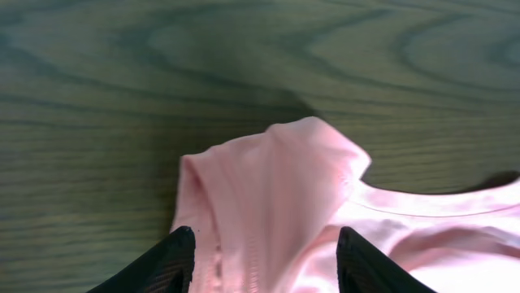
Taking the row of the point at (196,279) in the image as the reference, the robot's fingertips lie above it.
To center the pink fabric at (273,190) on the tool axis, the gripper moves 0.8 cm to the right and 2.4 cm down.
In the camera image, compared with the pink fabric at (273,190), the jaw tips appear lower.
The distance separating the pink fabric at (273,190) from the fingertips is 7.0 cm.
